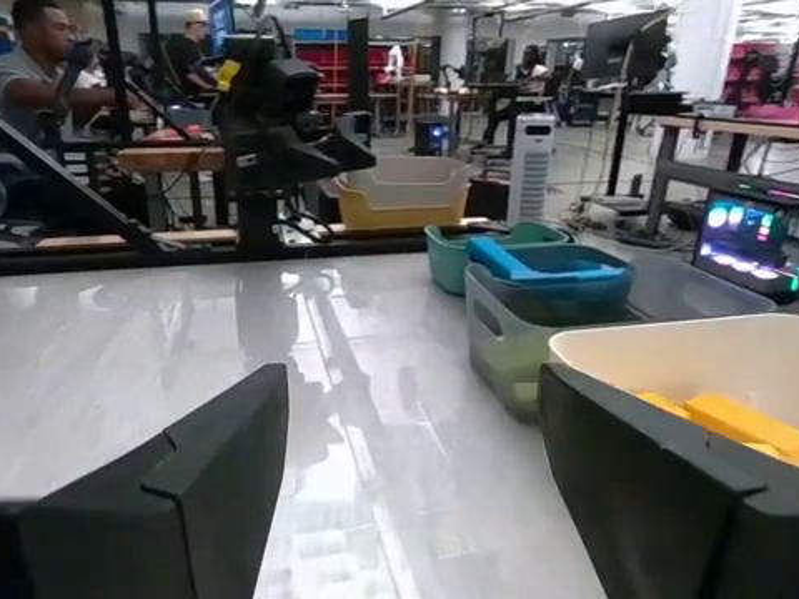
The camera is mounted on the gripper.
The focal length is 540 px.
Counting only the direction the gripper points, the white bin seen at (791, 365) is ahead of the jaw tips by 23.5 cm.
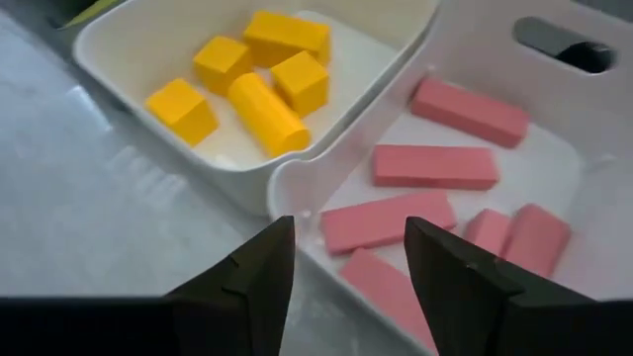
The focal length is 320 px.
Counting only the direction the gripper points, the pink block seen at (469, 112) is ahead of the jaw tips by 13.0 cm.
